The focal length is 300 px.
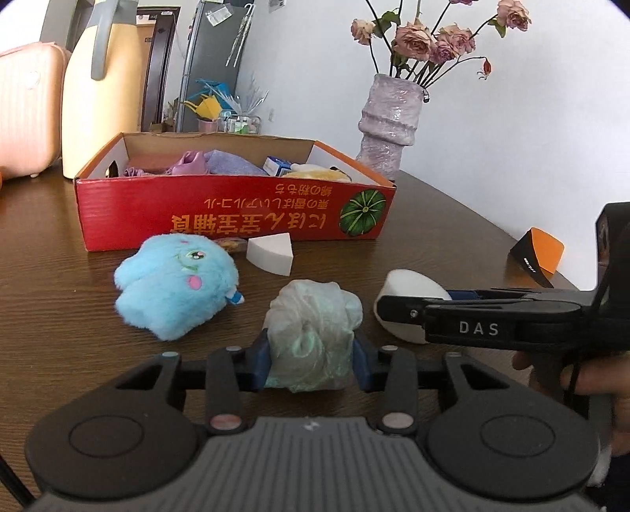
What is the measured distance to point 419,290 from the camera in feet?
0.72

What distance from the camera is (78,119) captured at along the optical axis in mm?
290

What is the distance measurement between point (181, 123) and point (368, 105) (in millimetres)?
2646

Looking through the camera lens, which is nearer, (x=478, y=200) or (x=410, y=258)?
(x=410, y=258)

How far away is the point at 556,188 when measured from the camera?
455 millimetres

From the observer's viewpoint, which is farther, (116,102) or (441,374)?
(116,102)

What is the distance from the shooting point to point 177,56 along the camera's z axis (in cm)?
312.5

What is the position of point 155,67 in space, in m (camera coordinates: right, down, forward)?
(-2.309, -2.869, 3.163)

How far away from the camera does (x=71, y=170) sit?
32.8cm

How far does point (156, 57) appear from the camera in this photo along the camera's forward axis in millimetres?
3074

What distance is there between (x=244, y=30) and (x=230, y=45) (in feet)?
0.71

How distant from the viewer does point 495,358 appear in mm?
214

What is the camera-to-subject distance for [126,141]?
0.35m

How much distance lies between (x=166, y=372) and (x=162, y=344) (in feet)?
0.33

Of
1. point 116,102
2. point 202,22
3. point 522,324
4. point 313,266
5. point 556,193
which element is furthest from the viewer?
point 202,22

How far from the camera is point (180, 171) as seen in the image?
0.29 metres

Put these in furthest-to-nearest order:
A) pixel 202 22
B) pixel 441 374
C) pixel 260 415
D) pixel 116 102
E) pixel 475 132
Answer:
pixel 202 22 > pixel 475 132 > pixel 116 102 > pixel 260 415 > pixel 441 374

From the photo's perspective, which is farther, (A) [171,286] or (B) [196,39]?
(B) [196,39]

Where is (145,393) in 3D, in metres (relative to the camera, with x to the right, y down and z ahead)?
(-0.044, 0.034, 0.063)

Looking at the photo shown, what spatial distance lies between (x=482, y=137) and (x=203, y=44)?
2.80 m

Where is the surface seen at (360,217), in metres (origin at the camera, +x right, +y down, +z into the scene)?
(0.053, -0.051, 0.322)

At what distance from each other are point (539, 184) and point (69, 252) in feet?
2.62

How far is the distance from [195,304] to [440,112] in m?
0.82
